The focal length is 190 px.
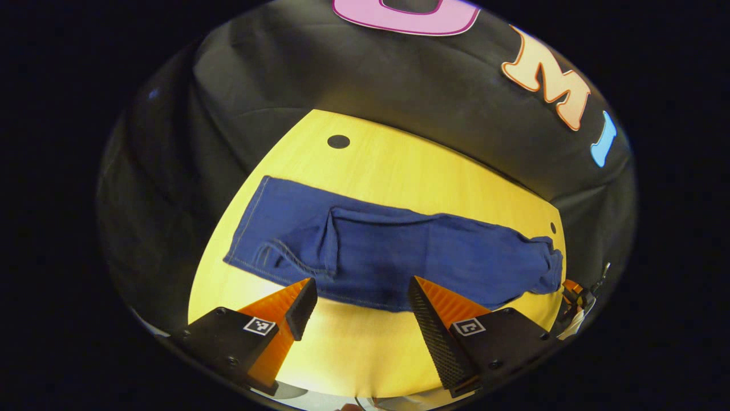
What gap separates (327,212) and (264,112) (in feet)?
1.378

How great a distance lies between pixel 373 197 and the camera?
33.1 centimetres

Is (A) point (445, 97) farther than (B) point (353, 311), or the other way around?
(A) point (445, 97)

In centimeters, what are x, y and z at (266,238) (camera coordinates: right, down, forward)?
(-15.3, 5.1, 25.4)

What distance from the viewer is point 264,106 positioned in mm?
387

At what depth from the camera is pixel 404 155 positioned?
0.403 meters

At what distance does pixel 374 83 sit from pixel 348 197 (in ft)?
0.989

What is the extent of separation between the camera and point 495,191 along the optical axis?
417 millimetres

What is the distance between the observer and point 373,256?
26.8cm

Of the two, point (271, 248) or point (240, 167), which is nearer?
point (271, 248)

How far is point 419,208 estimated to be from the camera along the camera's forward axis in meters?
0.338

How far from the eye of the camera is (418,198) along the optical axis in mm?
349

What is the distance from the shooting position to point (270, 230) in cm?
26.1

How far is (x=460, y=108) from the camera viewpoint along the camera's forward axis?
0.315 metres

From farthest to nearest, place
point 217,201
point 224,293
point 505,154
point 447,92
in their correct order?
point 217,201 > point 505,154 > point 447,92 > point 224,293

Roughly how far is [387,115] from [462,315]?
1.572 ft

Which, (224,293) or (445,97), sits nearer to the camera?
(224,293)

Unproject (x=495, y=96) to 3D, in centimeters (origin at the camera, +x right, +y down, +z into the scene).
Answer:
(28.0, -27.4, 23.9)

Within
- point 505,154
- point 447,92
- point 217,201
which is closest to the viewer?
point 447,92

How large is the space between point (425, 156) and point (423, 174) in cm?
7.4

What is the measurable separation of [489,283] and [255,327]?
0.386 metres

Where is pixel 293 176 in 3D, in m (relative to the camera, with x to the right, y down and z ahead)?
(-0.135, -0.070, 0.322)

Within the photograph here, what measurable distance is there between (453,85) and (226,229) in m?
0.538
